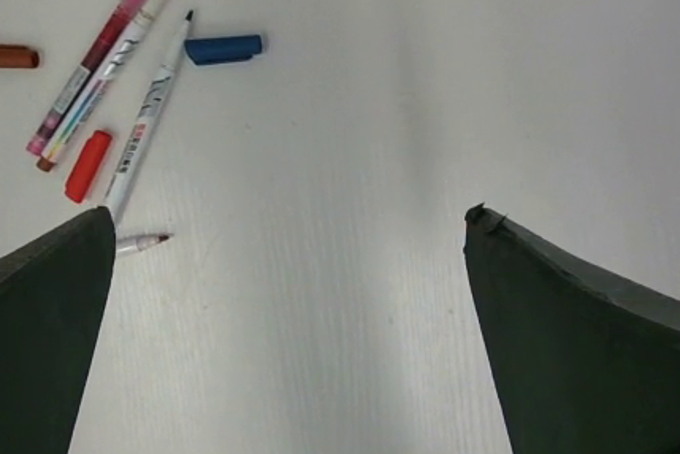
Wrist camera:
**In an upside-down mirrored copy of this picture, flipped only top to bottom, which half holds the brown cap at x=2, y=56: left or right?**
left

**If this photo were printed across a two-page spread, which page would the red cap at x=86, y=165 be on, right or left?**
left

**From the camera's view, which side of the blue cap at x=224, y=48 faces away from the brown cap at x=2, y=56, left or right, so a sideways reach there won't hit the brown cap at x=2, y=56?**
right

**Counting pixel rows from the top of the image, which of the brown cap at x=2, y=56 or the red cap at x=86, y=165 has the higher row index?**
the red cap

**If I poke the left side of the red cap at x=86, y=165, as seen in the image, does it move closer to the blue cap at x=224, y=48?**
yes

